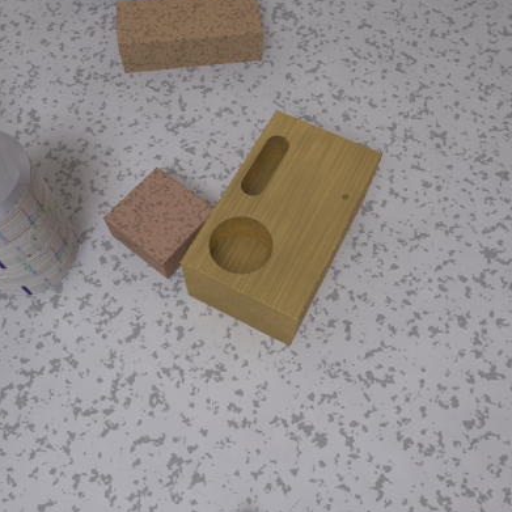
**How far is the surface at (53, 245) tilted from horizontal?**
roughly 90°

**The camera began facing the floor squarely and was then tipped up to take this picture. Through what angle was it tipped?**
roughly 26°

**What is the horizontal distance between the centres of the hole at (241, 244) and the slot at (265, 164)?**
roughly 0.066 m

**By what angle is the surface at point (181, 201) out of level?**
roughly 0°

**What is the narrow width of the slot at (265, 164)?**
roughly 0.017 m

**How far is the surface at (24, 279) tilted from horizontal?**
roughly 90°

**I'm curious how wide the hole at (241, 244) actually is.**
roughly 0.043 m

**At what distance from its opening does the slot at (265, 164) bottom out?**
roughly 0.029 m

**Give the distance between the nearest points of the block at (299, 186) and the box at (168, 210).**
roughly 0.009 m

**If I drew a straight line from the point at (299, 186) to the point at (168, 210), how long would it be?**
roughly 0.100 m

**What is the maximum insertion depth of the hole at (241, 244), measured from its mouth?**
roughly 0.028 m

